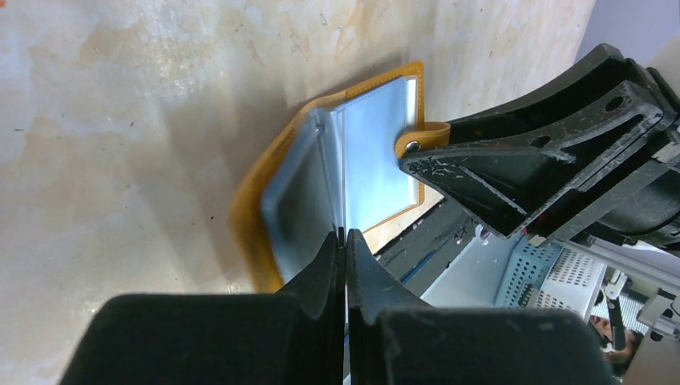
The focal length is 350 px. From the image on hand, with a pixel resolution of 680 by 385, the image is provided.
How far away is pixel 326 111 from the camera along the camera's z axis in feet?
0.56

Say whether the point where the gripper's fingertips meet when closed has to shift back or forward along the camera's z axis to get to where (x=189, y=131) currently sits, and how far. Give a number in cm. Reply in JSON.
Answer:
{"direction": "back", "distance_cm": 2.0}

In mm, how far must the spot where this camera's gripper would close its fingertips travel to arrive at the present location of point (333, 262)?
47

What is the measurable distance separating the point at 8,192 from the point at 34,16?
4.8 cm

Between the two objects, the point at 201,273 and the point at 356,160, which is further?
the point at 356,160

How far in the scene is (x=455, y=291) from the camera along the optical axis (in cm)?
52.4

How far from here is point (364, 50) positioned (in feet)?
0.60

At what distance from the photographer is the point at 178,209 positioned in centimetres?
13.8

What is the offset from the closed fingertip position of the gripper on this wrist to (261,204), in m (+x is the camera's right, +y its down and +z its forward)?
(-0.039, -0.014, 0.010)

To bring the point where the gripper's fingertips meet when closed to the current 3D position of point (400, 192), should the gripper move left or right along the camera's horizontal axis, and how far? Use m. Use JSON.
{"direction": "right", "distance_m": 0.038}

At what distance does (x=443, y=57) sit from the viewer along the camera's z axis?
0.814 ft

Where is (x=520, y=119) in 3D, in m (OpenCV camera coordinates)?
(0.104, -0.043, 0.204)

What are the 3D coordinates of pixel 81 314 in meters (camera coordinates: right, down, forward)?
(-0.096, 0.044, 0.124)

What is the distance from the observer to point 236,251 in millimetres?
169

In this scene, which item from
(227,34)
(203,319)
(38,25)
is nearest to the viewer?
(203,319)

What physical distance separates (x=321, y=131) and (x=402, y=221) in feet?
0.50

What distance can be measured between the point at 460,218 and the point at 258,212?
305 millimetres

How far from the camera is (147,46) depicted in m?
0.11

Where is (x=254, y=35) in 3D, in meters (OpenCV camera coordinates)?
(-0.035, -0.061, 0.134)

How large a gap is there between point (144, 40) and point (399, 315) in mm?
117

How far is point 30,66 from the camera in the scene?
9.0 cm

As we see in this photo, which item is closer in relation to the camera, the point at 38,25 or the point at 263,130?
the point at 38,25

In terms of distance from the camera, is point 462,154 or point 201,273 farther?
point 462,154

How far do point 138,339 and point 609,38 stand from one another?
0.76 meters

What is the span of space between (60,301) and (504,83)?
0.39 meters

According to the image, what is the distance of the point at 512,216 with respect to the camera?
0.21 m

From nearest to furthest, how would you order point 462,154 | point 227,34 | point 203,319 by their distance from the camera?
point 203,319, point 227,34, point 462,154
